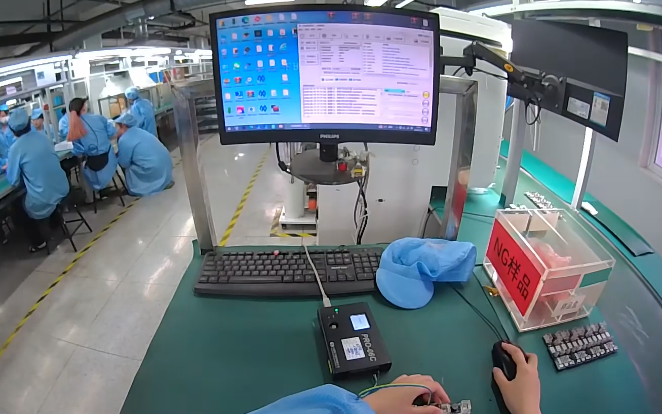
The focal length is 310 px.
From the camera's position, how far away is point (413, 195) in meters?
1.081

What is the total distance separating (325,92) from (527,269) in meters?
0.536

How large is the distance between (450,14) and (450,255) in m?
0.787

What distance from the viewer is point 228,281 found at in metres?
0.640

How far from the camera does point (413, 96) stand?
56.8cm

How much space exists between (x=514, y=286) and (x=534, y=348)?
152 mm

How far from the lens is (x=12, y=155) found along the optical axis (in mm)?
1290

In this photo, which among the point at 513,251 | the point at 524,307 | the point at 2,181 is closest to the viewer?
the point at 524,307

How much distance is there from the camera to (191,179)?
68.3 cm

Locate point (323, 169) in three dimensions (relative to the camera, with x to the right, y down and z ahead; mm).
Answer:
(-14, -73, 620)

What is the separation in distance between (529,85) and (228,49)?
748 millimetres

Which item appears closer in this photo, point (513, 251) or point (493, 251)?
point (513, 251)

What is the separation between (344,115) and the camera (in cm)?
58.4

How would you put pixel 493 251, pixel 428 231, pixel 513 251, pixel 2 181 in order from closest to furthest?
1. pixel 513 251
2. pixel 493 251
3. pixel 428 231
4. pixel 2 181

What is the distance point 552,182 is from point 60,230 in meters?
3.647

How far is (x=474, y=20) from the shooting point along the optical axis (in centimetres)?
85.4

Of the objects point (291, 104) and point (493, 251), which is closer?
point (291, 104)

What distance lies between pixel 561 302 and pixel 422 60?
0.574 m

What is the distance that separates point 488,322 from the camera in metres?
0.549

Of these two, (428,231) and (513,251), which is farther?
(428,231)

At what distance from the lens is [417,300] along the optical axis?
603mm

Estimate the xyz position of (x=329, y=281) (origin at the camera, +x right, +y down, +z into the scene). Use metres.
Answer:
(-0.002, 0.156, 0.650)

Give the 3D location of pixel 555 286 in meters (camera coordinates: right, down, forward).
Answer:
(0.552, 0.176, 0.593)
